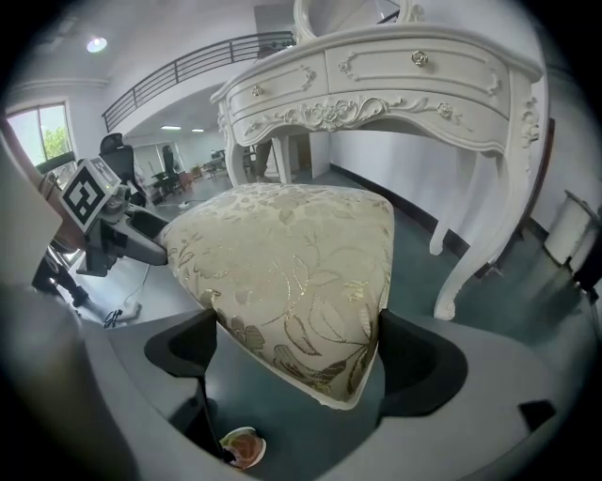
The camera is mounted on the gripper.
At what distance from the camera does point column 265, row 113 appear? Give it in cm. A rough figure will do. 34 cm.
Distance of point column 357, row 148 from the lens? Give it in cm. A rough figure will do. 134 cm.
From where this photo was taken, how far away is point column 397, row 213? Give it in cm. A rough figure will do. 98 cm.
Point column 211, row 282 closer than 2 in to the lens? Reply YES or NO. NO.
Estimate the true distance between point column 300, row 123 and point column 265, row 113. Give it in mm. 127 mm.
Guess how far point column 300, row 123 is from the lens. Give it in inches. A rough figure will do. 13 in.
